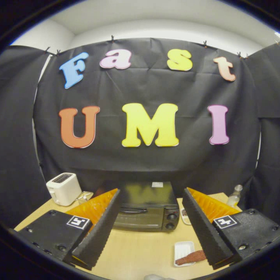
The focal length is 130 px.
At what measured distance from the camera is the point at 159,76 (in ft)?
2.446

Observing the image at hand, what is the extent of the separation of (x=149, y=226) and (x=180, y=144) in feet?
1.859

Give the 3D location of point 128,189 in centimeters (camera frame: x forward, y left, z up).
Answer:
(51.7, 5.6, -25.0)

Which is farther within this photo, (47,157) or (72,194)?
(47,157)

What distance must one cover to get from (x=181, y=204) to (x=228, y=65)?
4.219ft

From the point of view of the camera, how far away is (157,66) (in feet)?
2.428

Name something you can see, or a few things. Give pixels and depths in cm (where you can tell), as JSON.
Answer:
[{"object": "closed toaster oven", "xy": [145, 212], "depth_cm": 35.3}, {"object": "white tray", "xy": [183, 249]}, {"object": "white toaster", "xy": [63, 188], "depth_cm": 53.2}]

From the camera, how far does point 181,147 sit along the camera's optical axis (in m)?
0.756

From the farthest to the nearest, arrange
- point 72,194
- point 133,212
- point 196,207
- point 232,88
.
point 232,88 > point 72,194 > point 133,212 > point 196,207

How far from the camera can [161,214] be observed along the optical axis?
0.355m

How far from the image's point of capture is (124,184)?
571 mm

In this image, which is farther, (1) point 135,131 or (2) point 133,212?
(1) point 135,131

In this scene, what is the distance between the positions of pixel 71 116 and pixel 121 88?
1.360 ft

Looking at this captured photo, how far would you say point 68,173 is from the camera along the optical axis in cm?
69.2

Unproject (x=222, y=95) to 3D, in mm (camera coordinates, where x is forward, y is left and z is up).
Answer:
(712, -587, 377)

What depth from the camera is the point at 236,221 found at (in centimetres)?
4.8

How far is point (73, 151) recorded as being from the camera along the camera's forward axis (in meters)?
0.777

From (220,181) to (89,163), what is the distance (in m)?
0.946
